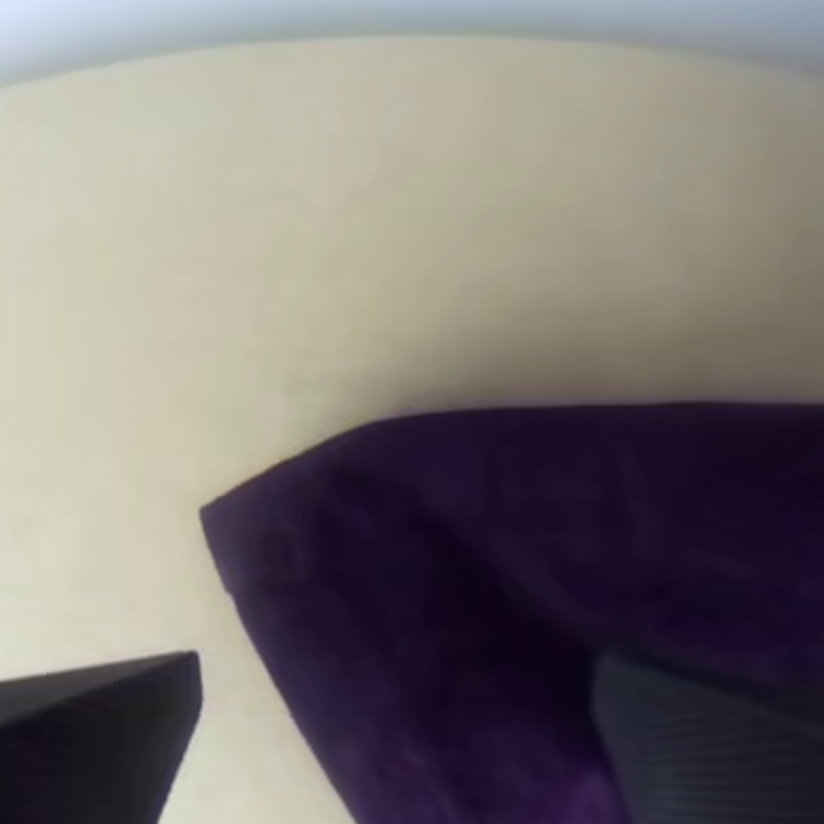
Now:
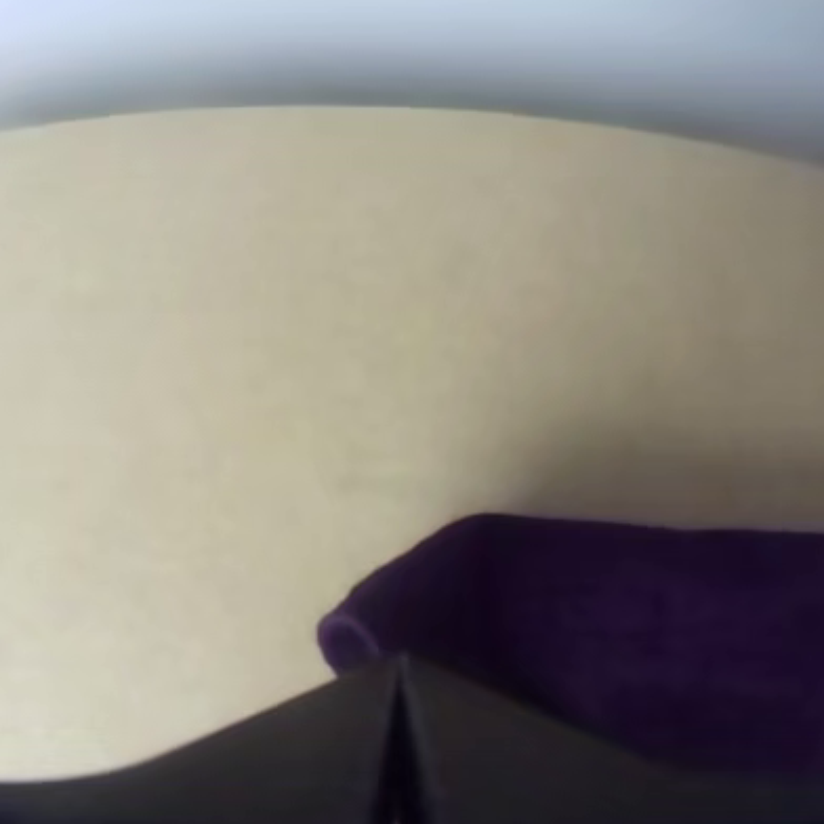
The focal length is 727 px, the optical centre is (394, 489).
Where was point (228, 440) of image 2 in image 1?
[176, 353]
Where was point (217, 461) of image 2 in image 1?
[166, 374]
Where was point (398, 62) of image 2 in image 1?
[347, 13]
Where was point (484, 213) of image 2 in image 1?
[425, 124]
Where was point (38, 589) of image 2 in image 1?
out of view
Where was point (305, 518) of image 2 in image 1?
[254, 421]
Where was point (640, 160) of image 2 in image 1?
[582, 68]
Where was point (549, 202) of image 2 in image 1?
[491, 110]
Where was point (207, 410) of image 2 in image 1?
[155, 328]
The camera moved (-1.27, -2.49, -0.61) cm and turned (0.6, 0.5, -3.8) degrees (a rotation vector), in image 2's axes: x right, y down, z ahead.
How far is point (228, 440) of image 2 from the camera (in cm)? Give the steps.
Same point in image 1: (176, 353)
Lens distortion: too large to triangulate
Depth by eye ≈ 19.1 cm
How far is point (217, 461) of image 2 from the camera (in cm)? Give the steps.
Same point in image 1: (166, 374)
Lens distortion: too large to triangulate
Depth by eye ≈ 19.0 cm
